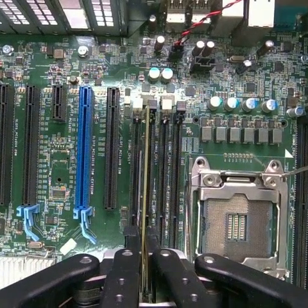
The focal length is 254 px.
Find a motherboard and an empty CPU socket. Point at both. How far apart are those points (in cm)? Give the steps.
Motherboard: at (66, 212), depth: about 19.3 cm
Empty CPU socket: at (240, 217), depth: about 18.8 cm
Difference in the image plane: about 13.1 cm
Depth difference = 19.3 - 18.8 = 0.5 cm
Distance = sqrt(difference in the image plane^2 + depth difference^2) = sqrt(13.1^2 + 0.5^2) = 13.1 cm
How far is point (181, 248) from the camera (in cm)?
18.9
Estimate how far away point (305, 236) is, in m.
0.19
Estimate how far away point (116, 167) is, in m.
0.19
